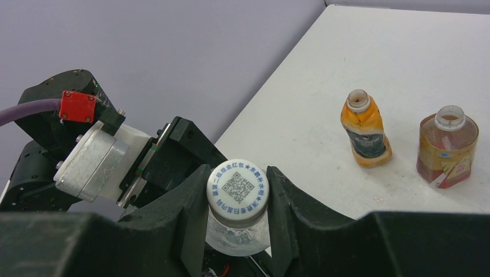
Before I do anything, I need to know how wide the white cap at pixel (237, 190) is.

2.7 cm

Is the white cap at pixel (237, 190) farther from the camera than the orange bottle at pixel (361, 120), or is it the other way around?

The orange bottle

